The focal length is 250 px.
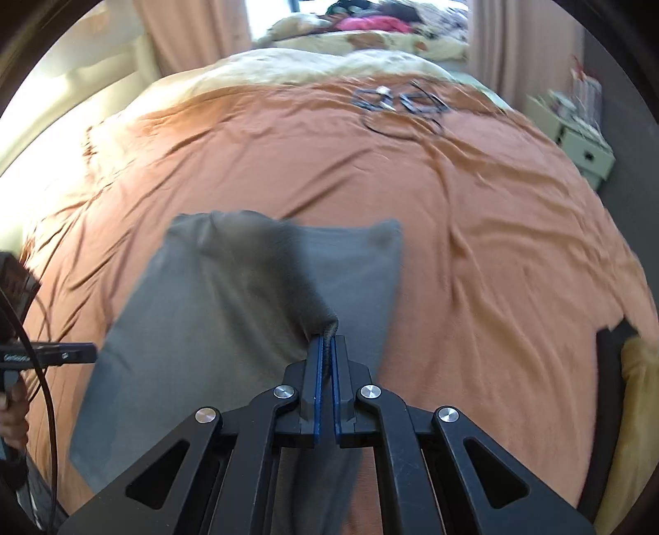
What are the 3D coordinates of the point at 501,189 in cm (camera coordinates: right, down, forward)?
(22.6, -11.7, 27.5)

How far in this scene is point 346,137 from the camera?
40.3 centimetres

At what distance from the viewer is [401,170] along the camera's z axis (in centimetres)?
32.3

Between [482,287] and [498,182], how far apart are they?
0.190m

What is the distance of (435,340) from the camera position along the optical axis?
18.4cm

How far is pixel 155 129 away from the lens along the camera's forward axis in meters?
0.729

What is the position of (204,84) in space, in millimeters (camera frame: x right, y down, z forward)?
(-432, -688, 664)

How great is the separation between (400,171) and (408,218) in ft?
0.316

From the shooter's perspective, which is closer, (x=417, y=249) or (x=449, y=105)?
(x=417, y=249)

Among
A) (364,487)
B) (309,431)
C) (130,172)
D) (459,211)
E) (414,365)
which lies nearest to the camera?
(309,431)

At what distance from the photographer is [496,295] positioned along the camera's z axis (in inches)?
7.63

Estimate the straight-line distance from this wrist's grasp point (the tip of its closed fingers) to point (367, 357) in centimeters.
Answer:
4.8

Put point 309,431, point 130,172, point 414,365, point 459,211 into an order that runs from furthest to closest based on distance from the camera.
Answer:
point 130,172 → point 459,211 → point 414,365 → point 309,431

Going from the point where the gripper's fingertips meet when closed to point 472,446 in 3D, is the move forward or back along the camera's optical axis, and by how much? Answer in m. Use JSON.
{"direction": "back", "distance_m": 0.075}

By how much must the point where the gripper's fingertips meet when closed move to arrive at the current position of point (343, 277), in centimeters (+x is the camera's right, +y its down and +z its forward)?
(1.2, -3.8, 7.3)

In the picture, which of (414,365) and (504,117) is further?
(504,117)

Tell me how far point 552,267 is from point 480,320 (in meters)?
0.127

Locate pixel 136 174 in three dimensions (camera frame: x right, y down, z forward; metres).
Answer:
(-0.508, -0.281, 0.529)

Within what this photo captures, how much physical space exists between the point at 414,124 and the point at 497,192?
225 millimetres

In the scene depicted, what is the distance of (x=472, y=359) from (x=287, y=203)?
0.260m

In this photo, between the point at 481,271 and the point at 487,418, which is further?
the point at 481,271

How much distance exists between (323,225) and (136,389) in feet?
0.787

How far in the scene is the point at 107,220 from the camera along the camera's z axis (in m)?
0.418

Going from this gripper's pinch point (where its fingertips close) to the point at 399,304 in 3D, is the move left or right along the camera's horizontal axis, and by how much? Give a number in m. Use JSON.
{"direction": "right", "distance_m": 0.057}

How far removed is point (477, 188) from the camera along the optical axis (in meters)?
0.281

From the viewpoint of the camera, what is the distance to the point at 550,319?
0.173m

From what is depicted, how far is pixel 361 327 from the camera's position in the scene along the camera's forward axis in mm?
179
